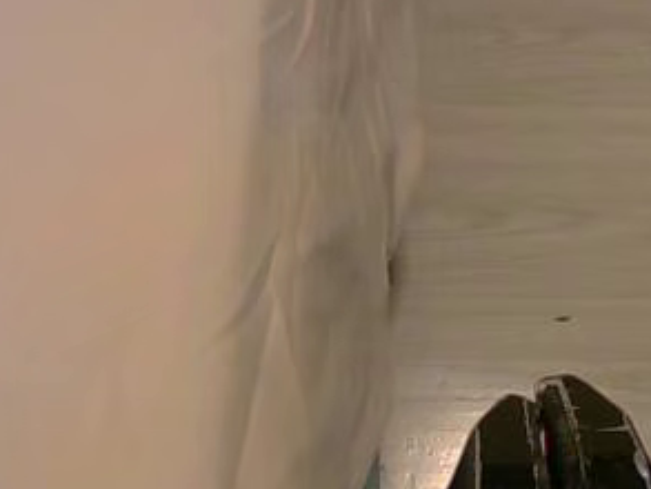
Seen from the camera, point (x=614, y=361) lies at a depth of 0.751 m.
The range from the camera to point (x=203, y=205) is 0.320 m.
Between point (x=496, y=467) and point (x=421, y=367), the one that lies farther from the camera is point (x=421, y=367).
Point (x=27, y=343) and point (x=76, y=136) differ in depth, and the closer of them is point (x=27, y=343).
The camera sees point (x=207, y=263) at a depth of 0.306 m.
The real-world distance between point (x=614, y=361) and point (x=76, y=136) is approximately 0.546 m.
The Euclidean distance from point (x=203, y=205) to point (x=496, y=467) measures 0.245 m.
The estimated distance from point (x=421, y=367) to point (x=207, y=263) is 0.493 m.
